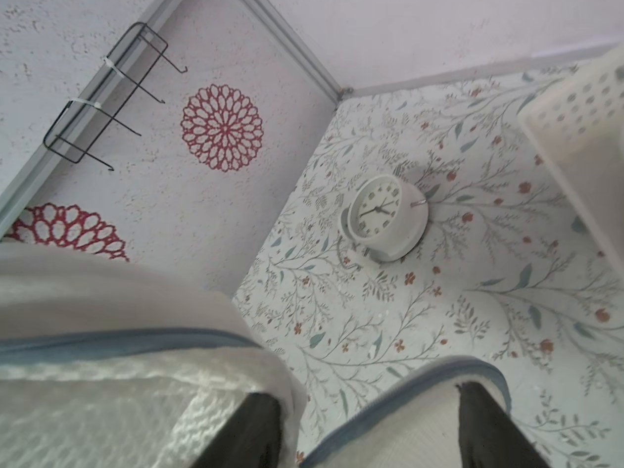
small white clock (x, y) ... x=383, y=216
